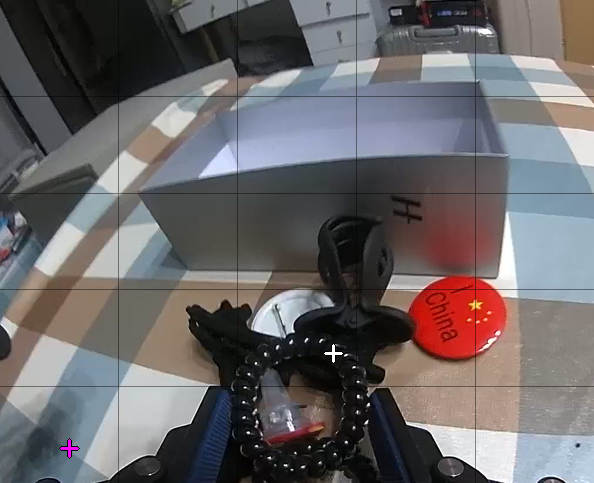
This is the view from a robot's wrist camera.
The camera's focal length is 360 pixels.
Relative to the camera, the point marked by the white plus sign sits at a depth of 12.5 cm.
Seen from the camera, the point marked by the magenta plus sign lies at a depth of 14.6 cm.
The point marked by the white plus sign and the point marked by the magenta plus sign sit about 15.8 cm from each other.
